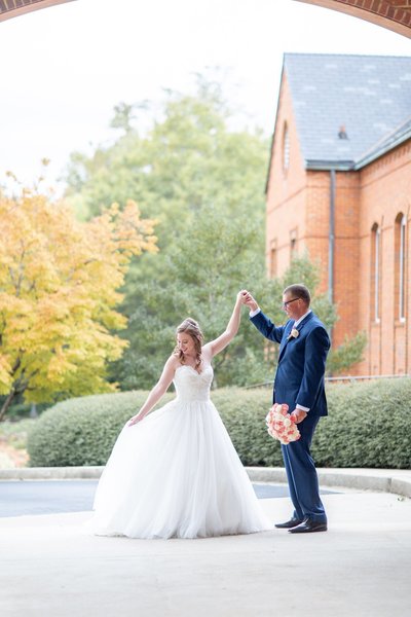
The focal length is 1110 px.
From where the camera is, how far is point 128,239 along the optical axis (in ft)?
91.7

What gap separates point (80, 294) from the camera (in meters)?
24.4

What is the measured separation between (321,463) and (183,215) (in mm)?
35115

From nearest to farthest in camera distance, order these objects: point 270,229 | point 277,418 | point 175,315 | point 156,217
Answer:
point 277,418 < point 175,315 < point 270,229 < point 156,217

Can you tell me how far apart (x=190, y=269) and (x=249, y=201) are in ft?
79.2

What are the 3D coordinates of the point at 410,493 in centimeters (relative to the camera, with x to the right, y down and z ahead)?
(221, 199, 1198)

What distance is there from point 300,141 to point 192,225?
4.89m

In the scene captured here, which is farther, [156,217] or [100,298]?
[156,217]

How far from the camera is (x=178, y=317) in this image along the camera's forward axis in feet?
98.9

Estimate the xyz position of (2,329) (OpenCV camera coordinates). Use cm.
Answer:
(-451, 47, 2469)

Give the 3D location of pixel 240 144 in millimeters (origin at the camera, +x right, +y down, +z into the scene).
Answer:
(1861, -8602, 58250)

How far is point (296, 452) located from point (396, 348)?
758 inches

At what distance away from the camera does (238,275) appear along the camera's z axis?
94.3ft

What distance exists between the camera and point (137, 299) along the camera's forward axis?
44.5 m

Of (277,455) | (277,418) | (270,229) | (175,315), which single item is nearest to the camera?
(277,418)

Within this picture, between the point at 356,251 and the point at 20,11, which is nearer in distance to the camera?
the point at 20,11

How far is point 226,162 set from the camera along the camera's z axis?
5719 centimetres

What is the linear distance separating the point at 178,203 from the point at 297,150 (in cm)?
1925

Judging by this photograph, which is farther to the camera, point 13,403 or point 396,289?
point 13,403

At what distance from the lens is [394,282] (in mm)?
27875

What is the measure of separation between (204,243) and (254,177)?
1103 inches

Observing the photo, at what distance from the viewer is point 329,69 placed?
34375 mm

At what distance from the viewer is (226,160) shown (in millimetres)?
57719
